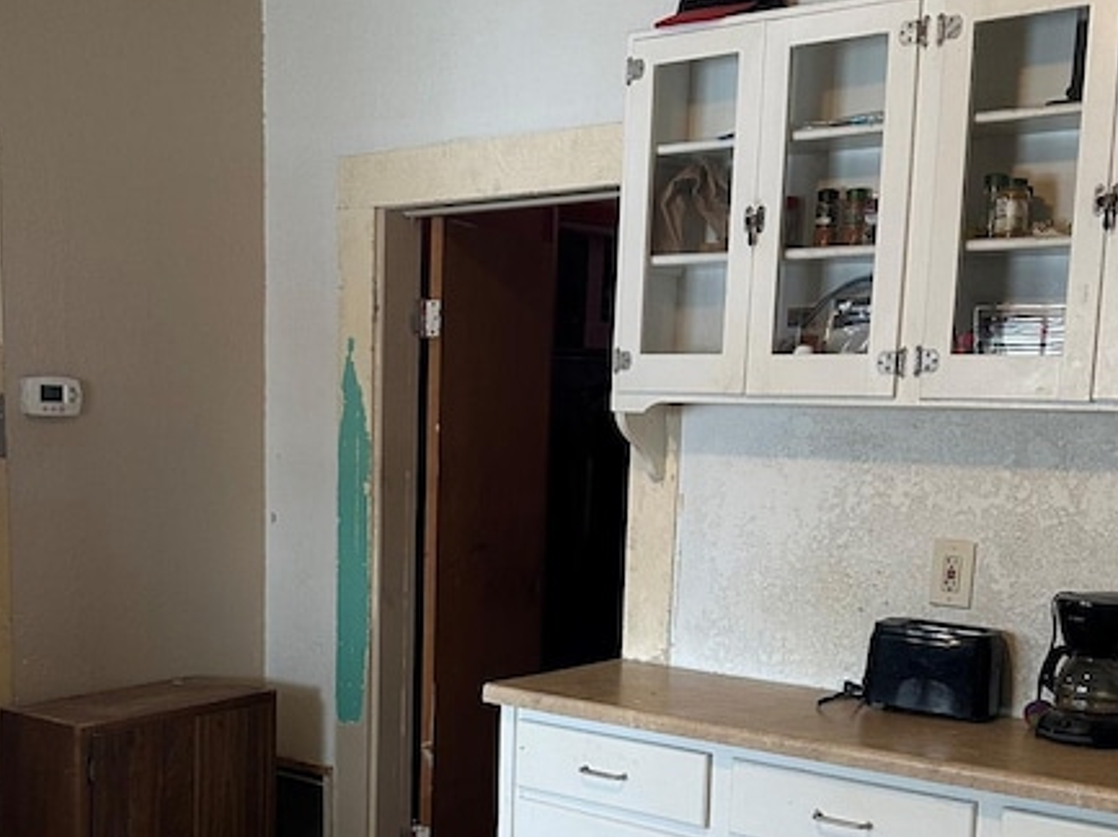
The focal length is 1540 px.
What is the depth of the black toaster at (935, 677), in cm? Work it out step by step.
Endpoints: (864, 662), (1010, 680)
True size ≈ 26.7 cm
Size in pixels = √((1010 − 864)² + (680 − 662)²) = 147 px
Depth = focal length × true size / size in pixels = 1540 × 26.7 / 147 = 279.7 cm
